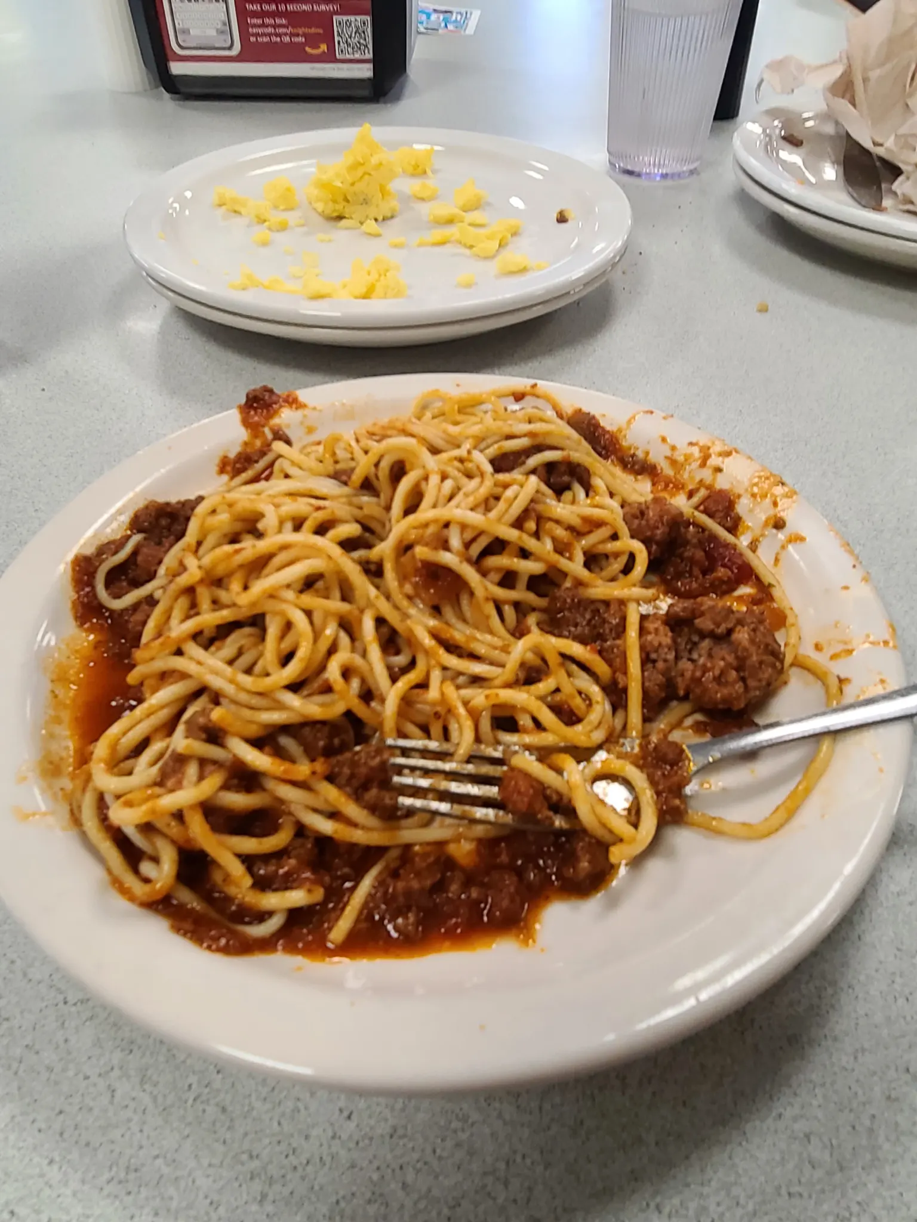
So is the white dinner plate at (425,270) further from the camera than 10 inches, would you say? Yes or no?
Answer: yes
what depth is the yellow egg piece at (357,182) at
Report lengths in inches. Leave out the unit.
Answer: 21.0
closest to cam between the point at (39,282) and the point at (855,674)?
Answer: point at (855,674)
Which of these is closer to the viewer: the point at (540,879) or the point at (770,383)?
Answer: point at (540,879)
